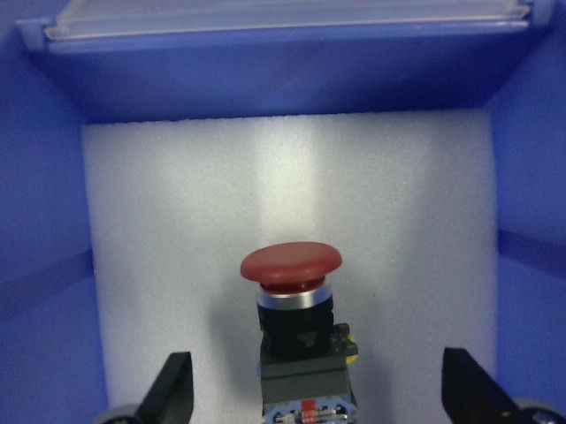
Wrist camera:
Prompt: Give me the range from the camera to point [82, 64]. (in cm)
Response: 14.3

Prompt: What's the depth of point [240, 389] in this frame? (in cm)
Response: 19.2

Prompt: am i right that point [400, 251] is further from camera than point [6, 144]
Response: Yes

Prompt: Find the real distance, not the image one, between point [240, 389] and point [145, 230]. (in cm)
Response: 8.6

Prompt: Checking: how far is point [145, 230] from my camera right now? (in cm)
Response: 18.3

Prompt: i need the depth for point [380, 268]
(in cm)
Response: 18.6

